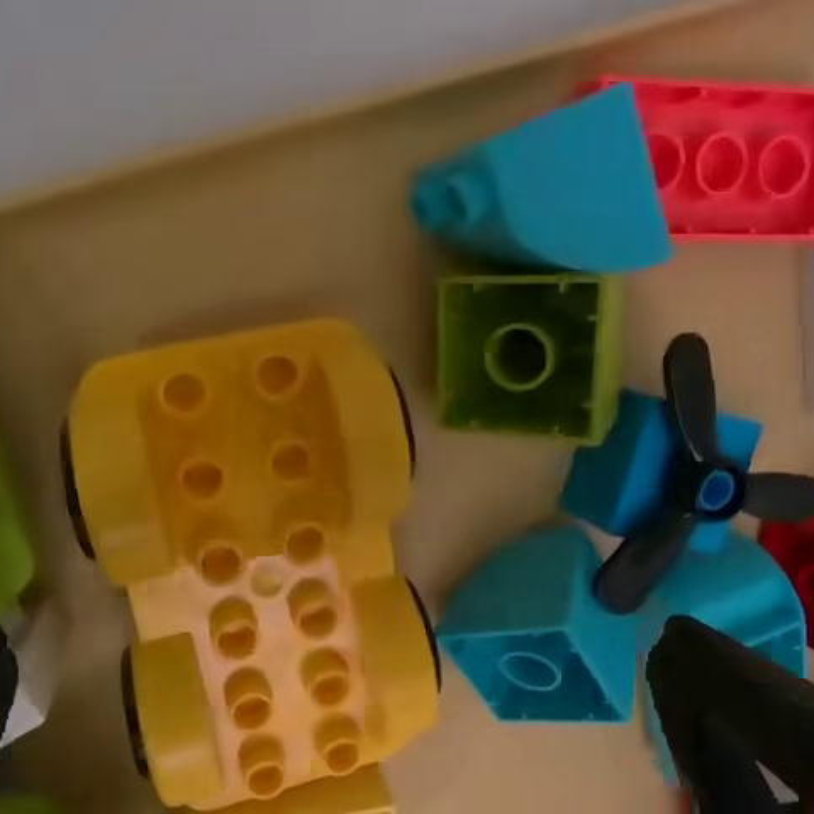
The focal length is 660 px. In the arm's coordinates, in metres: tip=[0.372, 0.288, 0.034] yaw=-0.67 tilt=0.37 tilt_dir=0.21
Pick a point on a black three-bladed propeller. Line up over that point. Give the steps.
Black three-bladed propeller: at (691, 397)
Where the gripper would land: (288, 571)
Error right in the picture ≈ 0.087 m
Error up in the picture ≈ 0.029 m
Picture right, in the arm's axes = (cos(yaw), sin(yaw)) = (cos(-0.67), sin(-0.67)) = (0.784, -0.621)
Picture up, in the arm's axes = (-sin(yaw), cos(yaw)) = (0.621, 0.784)
Move = error right * picture right + error up * picture up = 0.087 * (0.784, -0.621) + 0.029 * (0.621, 0.784) = (0.086, -0.031) m
Target = tip + move = (0.372, 0.288) + (0.086, -0.031) = (0.458, 0.257) m
Distance to move = sqrt(0.086^2 + (-0.031)^2) = 0.091 m
Lined up to begin with (within 0.02 m)? 0.091 >= 0.02, so no
